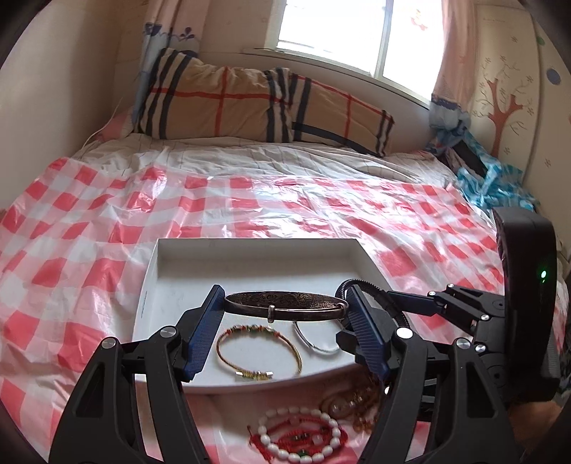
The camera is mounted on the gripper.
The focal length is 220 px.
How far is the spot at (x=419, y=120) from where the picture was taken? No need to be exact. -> Depth: 109 cm.
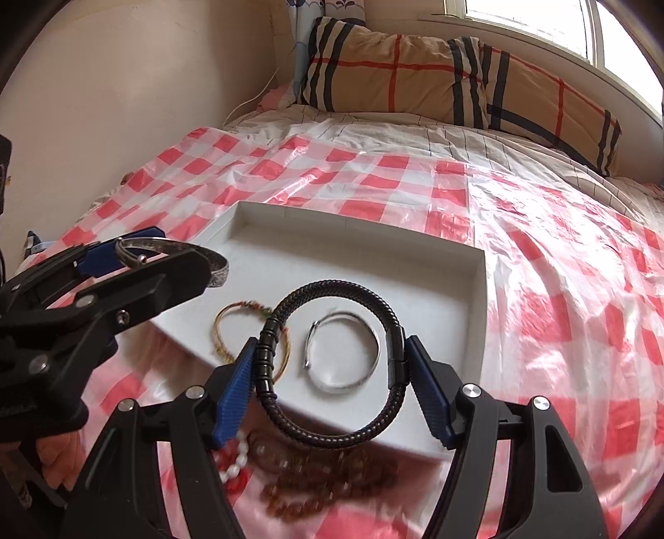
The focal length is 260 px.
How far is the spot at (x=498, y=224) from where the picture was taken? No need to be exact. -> Depth: 29 cm.
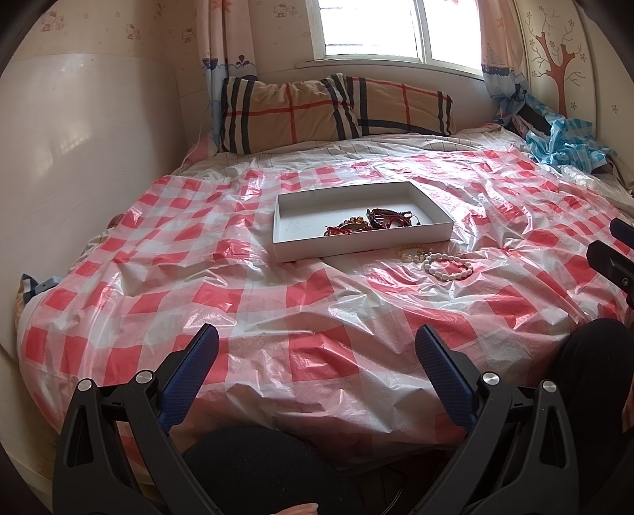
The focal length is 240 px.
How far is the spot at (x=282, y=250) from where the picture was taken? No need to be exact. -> Depth: 35 cm.
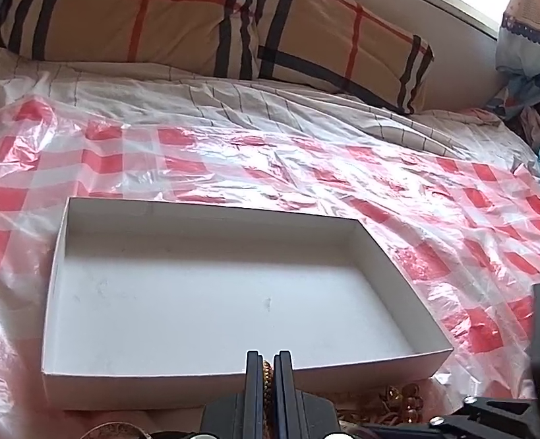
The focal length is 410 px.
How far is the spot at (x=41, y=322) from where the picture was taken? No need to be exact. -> Depth: 23 cm.
